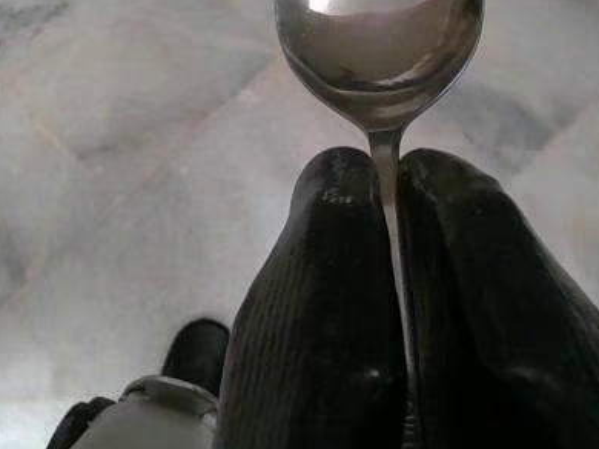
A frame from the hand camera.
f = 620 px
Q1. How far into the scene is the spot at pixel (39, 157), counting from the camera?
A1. The camera is 65.5 cm from the spot at pixel (39, 157).

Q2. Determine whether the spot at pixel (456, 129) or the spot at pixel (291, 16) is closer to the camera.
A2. The spot at pixel (291, 16) is closer to the camera.

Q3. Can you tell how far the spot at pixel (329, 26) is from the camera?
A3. 11.0 cm or so.

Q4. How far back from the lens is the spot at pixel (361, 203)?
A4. It's about 7.4 cm away.

